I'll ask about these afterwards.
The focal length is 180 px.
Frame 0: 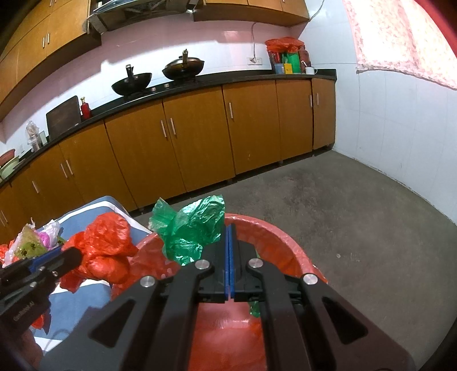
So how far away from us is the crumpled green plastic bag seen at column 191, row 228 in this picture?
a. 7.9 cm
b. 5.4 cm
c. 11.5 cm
c
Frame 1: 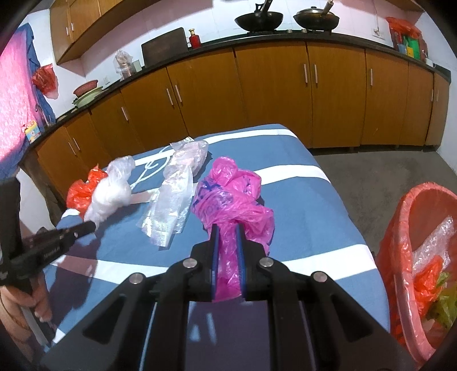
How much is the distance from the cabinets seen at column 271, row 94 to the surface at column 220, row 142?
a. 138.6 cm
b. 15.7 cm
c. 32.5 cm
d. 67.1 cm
d
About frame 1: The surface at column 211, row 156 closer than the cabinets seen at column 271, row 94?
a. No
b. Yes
b
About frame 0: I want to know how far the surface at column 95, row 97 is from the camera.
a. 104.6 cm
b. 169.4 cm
a
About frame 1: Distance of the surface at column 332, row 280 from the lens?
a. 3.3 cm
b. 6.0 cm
b
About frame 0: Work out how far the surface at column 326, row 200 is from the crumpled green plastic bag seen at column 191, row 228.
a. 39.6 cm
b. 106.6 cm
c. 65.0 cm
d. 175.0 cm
b
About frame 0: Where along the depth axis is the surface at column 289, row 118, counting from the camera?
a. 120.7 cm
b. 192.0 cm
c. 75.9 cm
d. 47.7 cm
a
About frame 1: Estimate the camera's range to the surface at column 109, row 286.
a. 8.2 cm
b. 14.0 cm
b
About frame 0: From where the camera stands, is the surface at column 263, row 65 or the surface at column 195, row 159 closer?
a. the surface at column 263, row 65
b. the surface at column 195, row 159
b
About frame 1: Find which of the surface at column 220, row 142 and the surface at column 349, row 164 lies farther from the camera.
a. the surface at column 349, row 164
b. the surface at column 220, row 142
a
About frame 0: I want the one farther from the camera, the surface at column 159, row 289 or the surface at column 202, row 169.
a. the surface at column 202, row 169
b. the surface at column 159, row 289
a
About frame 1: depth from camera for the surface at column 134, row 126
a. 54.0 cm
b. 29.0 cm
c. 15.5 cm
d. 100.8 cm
d
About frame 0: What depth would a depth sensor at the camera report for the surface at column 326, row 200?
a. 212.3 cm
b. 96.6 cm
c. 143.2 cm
b
